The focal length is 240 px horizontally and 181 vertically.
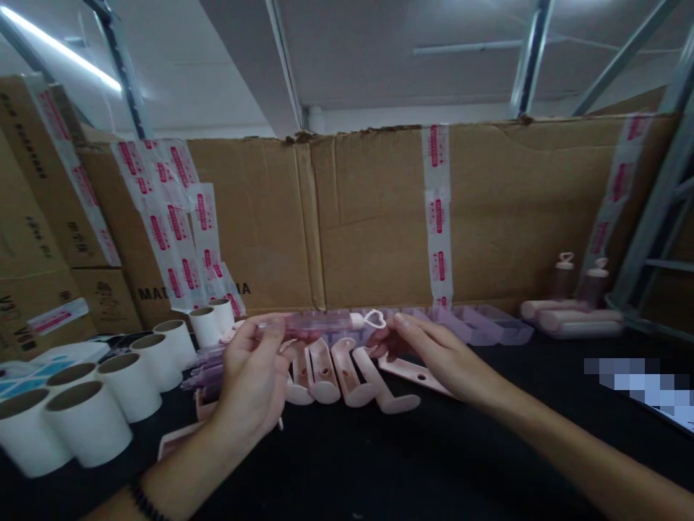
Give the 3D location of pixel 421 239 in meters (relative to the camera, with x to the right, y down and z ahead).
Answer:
(0.146, -0.055, 0.493)

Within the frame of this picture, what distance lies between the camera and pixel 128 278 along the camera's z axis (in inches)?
17.12

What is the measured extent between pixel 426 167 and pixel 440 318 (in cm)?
40.3

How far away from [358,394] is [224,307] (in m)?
0.311

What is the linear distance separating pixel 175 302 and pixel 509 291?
0.725 m

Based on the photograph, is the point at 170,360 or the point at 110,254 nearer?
the point at 170,360

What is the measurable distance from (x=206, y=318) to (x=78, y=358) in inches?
8.25

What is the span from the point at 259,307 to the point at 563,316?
1.904 feet

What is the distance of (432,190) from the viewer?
46.0cm

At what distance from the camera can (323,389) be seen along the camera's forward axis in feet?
0.953

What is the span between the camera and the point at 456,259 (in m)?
0.516

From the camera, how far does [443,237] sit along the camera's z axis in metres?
0.497

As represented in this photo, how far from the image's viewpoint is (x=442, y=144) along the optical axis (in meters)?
0.430

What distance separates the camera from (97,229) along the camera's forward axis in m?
0.391

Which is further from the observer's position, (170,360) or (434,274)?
(434,274)

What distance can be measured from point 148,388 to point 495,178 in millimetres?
700

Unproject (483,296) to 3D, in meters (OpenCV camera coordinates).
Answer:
(0.296, 0.107, 0.551)

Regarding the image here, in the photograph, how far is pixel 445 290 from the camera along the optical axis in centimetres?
53.3

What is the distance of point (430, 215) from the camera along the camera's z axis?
477 millimetres

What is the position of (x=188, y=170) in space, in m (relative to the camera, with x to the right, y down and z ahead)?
(-0.273, -0.205, 0.382)
